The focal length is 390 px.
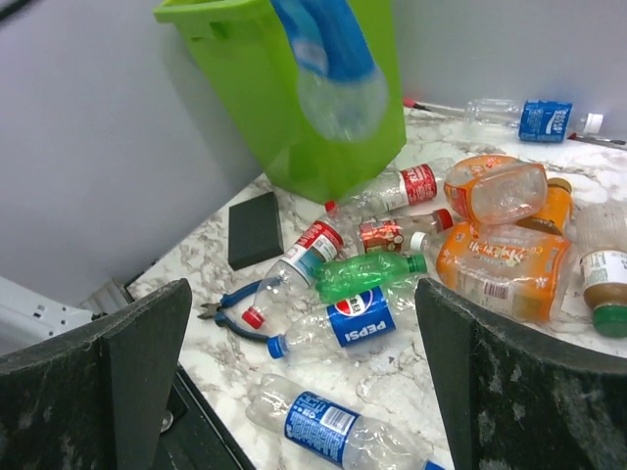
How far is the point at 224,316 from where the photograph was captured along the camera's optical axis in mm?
609

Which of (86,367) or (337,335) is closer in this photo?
(86,367)

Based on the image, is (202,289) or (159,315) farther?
(202,289)

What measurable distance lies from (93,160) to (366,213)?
1.639ft

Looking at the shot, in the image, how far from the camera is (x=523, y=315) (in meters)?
0.457

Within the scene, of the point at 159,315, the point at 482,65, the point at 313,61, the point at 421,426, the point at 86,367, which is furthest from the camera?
the point at 482,65

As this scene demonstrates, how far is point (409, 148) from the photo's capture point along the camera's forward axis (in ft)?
2.540

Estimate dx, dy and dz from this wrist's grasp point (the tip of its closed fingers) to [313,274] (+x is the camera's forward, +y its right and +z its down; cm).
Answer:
(42.9, 0.2, 3.6)

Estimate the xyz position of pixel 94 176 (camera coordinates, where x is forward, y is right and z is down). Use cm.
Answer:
(69.9, -40.7, -11.2)

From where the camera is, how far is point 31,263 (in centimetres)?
69.1

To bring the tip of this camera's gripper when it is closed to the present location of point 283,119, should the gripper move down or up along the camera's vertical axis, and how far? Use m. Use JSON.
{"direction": "up", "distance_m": 0.199}

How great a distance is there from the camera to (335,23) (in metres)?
0.255

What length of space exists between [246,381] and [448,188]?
0.396 metres

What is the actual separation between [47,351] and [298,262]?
1.639 ft

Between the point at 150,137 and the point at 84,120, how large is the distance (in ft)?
0.371

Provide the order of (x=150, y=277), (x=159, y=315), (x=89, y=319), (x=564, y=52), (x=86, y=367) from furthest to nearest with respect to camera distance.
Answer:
(x=150, y=277) > (x=564, y=52) > (x=89, y=319) > (x=159, y=315) > (x=86, y=367)

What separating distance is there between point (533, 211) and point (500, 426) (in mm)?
476

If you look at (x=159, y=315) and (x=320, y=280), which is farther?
(x=320, y=280)

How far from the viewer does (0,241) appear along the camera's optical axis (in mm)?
645

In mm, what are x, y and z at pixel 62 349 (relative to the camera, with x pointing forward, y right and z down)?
(84, -56, 25)

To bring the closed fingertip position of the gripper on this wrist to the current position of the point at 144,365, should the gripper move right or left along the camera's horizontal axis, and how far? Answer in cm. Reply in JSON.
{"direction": "left", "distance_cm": 4.4}

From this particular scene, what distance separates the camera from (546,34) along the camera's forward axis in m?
0.595

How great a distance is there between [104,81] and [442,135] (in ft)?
2.060

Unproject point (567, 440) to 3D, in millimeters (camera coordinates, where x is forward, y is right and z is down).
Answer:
(62, 41, 33)

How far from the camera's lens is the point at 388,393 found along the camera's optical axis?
471mm

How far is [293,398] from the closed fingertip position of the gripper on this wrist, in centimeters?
34.2

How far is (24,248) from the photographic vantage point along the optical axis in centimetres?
67.2
